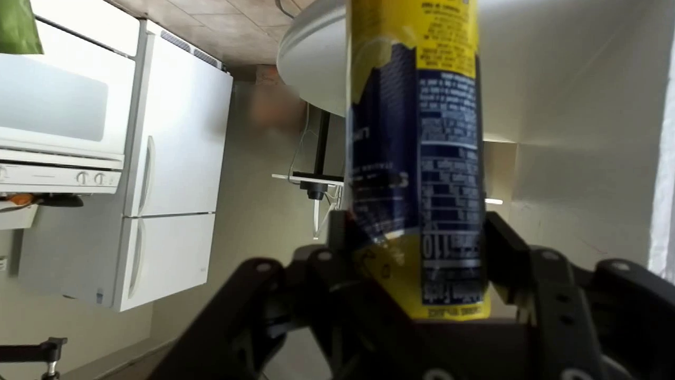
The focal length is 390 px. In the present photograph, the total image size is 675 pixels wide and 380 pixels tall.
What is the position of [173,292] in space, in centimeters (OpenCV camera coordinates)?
(-101.8, 61.5, 236.7)

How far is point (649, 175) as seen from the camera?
178 millimetres

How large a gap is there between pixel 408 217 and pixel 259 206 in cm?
271.2

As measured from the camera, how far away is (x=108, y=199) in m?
1.994

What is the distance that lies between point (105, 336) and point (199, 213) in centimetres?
126.7

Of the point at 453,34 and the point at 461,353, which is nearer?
the point at 461,353

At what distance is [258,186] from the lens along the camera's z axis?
109.29 inches

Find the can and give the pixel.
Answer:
(416, 158)

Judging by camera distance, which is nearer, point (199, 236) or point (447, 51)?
point (447, 51)

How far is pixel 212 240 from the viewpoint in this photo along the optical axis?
2890 millimetres

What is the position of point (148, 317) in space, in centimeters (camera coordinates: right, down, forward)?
(-161.6, 106.0, 326.0)

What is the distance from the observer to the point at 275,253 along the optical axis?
9.051 ft

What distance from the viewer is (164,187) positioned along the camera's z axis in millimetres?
2172

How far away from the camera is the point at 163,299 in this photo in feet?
10.565

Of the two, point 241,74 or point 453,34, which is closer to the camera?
point 453,34

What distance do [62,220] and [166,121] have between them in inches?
30.17

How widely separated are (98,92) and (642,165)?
2097 mm

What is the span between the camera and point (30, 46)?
1.258 meters
